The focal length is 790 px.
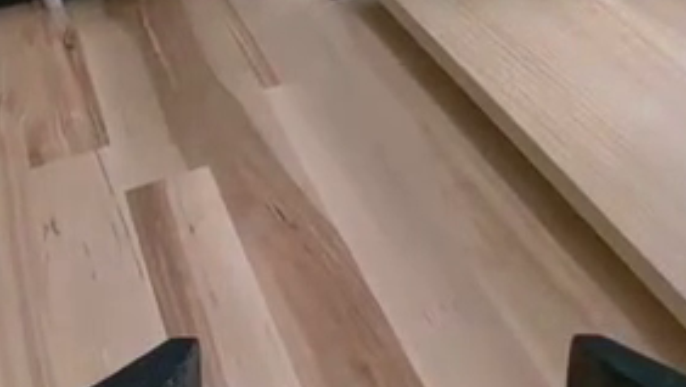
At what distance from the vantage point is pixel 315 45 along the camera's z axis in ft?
1.565

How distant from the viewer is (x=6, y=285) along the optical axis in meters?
0.357

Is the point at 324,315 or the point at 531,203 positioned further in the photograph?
the point at 531,203

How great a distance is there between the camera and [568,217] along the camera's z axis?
0.363 meters

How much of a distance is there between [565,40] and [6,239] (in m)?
0.287

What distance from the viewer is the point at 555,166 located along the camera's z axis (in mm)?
324

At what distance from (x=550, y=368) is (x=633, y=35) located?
171 millimetres

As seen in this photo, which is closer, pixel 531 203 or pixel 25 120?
pixel 531 203

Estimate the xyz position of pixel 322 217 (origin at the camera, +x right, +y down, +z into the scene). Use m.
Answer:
(-0.010, 0.012, 0.373)

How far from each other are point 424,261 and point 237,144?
12.6 centimetres

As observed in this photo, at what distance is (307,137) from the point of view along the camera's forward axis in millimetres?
417

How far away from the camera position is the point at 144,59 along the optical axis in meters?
0.480

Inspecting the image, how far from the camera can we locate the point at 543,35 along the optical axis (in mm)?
387

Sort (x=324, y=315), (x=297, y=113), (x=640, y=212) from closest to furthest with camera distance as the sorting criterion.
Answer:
(x=640, y=212) < (x=324, y=315) < (x=297, y=113)

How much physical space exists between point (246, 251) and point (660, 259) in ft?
0.576

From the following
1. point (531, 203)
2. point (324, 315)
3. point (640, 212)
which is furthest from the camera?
point (531, 203)

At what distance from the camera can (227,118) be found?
0.433 meters

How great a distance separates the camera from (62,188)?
402 mm

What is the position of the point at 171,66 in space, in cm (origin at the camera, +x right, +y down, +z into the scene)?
(-10.2, -7.5, 47.1)

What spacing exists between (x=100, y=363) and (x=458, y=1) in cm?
25.1

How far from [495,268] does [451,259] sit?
20mm

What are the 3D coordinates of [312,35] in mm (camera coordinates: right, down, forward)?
(-19, -96, 484)
